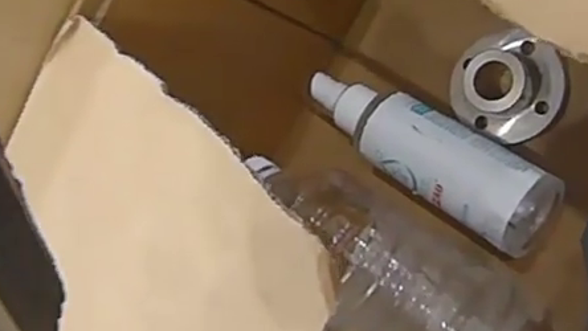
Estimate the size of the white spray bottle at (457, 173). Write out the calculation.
Physical size: about 13.7 cm
Edge pixels: (310, 84), (544, 225)
Apparent size = sqrt((544 - 310)^2 + (225 - 84)^2) = 273 px
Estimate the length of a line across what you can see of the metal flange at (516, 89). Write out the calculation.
Physical size: about 5.3 cm
Edge pixels: (460, 61), (563, 112)
Apparent size = sqrt((563 - 460)^2 + (112 - 61)^2) = 115 px
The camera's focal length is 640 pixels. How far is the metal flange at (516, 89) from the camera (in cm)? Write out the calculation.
Depth = focal length * physical size / apparent size = 640 * 5.3 / 115 = 29.5 cm
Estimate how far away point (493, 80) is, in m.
0.309
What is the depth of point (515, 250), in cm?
27.9
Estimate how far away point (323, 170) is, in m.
0.358
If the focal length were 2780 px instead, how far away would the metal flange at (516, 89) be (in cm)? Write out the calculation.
Depth = focal length * physical size / apparent size = 2780 * 5.3 / 115 = 128.1 cm
